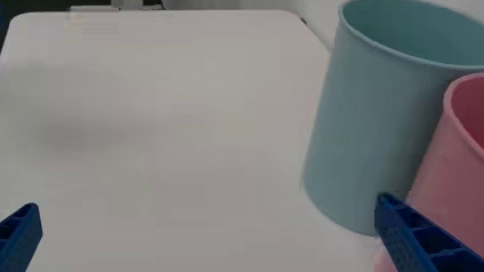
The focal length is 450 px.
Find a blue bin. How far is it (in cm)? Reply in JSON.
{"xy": [386, 82], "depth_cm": 40.1}
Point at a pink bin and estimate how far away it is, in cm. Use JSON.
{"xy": [450, 184], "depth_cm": 29.8}
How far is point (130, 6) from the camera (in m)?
1.751
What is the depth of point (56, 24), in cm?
86.8
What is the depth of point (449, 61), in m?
0.494
